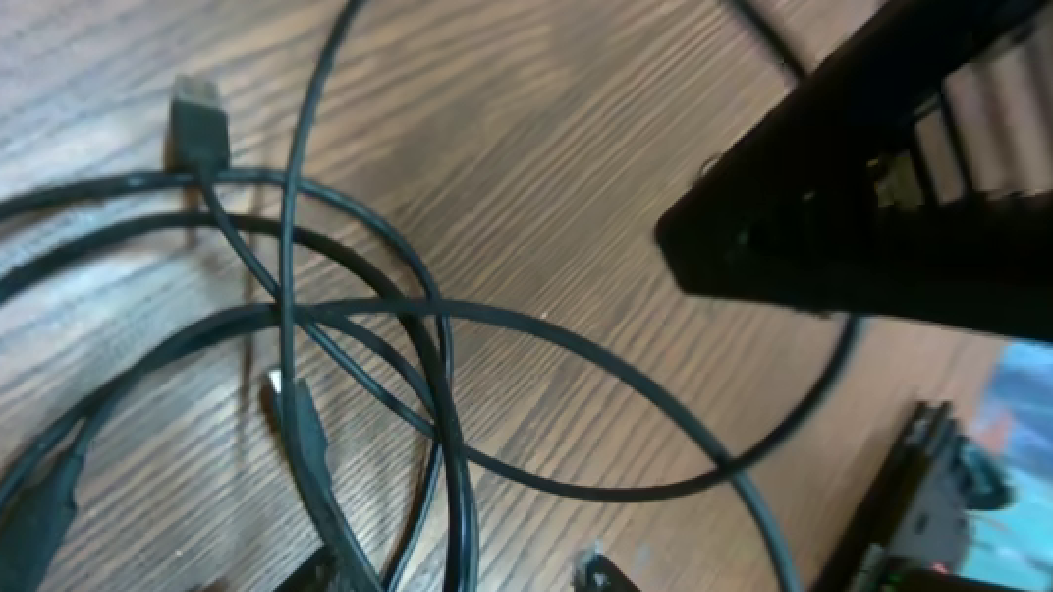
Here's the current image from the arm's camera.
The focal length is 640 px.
1. the flat black plug @ (199, 128) how wide
[cm] Just the number.
1.6
2. Where along the depth axis is the flat black plug @ (199, 128), counting from the camera in cm? Just the number.
18.4
3. Give me the range from the camera to the silver-tipped plug @ (2, 587). [cm] Just the number.
16.3
